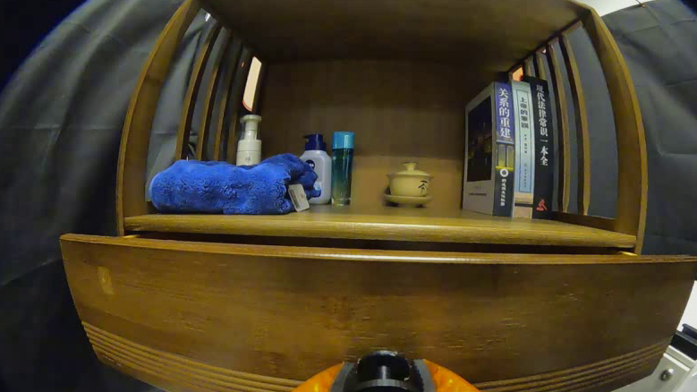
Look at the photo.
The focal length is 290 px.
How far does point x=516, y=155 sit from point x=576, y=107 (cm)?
14 cm

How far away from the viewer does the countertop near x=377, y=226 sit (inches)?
9 in

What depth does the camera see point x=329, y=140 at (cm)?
62 cm

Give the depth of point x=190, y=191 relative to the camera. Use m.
0.29 m

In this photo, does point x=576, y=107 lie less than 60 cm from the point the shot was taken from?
yes

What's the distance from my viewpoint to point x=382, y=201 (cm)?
60 cm

